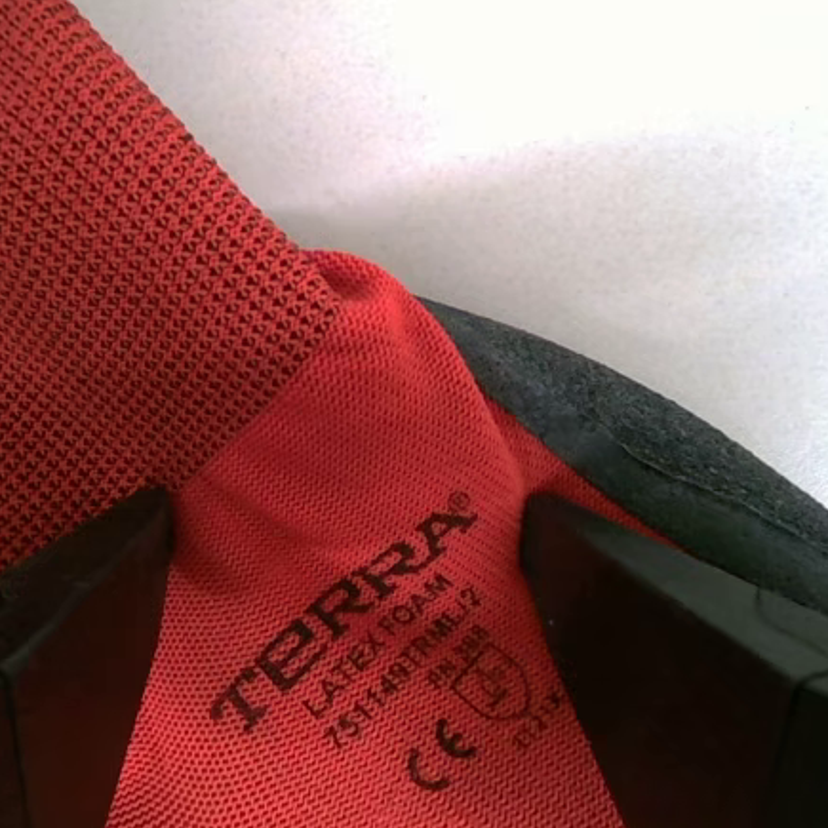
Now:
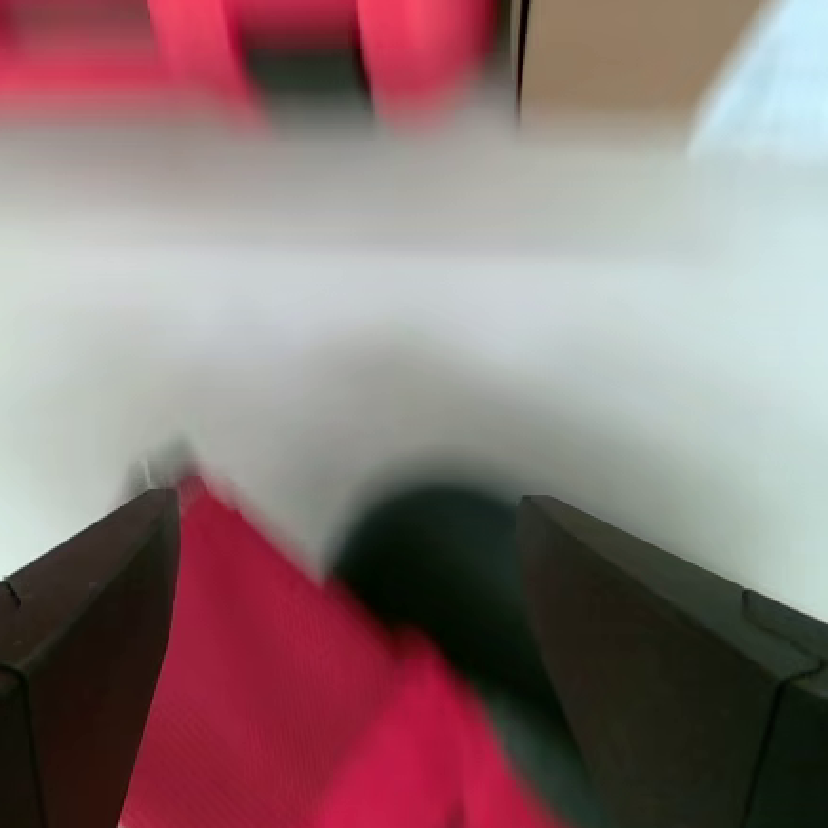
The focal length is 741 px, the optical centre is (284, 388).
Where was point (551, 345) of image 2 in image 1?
out of view
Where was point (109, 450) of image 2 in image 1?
out of view
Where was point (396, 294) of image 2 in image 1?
out of view
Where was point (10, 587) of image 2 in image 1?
on the gripper
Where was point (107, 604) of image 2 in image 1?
on the gripper
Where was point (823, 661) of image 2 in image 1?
on the gripper
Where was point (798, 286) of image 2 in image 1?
out of view
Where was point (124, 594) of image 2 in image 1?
on the gripper
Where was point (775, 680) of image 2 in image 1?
on the gripper
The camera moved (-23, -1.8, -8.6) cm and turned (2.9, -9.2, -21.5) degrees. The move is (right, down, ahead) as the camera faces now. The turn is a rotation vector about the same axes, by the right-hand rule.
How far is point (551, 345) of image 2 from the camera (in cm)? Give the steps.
Match in image 1: out of view, so can't triangulate
Depth ~ 23.2 cm
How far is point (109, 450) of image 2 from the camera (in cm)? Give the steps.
Match in image 1: out of view, so can't triangulate
Depth ~ 27.2 cm
